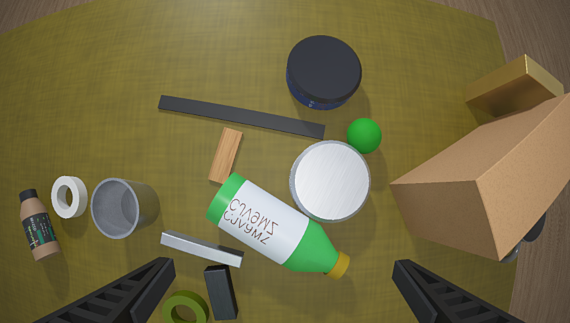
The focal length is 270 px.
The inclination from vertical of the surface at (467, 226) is 0 degrees.
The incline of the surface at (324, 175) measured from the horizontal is 0 degrees.
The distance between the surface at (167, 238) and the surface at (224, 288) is 0.081 metres.
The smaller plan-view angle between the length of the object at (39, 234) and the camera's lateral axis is 63 degrees.
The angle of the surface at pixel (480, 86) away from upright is 0 degrees.
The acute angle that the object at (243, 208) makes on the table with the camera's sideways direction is 32 degrees.
